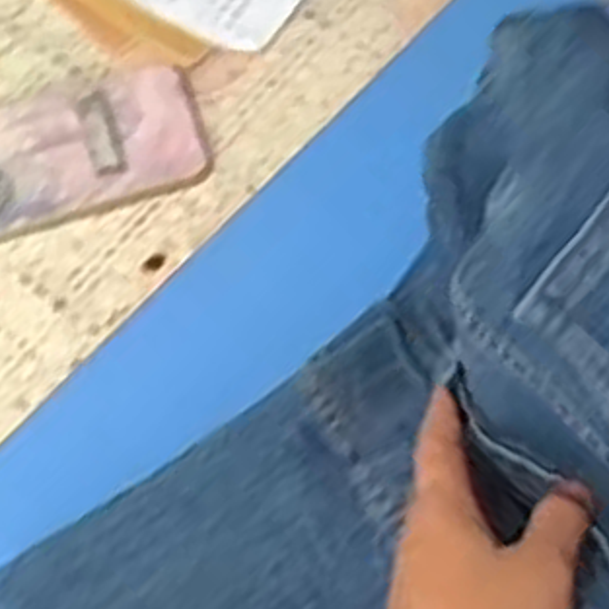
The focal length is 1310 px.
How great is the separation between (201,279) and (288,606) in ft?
0.63

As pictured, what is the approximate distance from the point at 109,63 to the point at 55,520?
0.25 m

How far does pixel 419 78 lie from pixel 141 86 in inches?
6.00

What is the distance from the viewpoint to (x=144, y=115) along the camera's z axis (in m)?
0.70

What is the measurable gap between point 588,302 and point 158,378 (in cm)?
30.3

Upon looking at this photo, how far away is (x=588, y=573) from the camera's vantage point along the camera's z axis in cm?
50.6

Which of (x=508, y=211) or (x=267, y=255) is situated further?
(x=267, y=255)

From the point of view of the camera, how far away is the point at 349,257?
686 mm

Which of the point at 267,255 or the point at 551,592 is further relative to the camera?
the point at 267,255

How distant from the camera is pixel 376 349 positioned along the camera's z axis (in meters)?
0.59

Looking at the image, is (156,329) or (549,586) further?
(156,329)

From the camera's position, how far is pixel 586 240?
0.39 metres

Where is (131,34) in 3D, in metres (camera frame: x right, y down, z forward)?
(-0.096, -0.150, 0.725)

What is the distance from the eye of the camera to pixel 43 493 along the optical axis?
637 millimetres

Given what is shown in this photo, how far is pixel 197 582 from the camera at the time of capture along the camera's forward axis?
55.3 centimetres

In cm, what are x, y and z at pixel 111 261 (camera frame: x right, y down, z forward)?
(-9.8, -2.2, 67.5)

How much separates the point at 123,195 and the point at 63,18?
12.4cm

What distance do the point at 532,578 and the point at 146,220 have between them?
31.9 cm

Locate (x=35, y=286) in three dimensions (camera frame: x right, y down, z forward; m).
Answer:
(-0.135, -0.009, 0.671)

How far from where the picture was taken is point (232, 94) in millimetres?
716

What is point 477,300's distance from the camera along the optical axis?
46.2cm
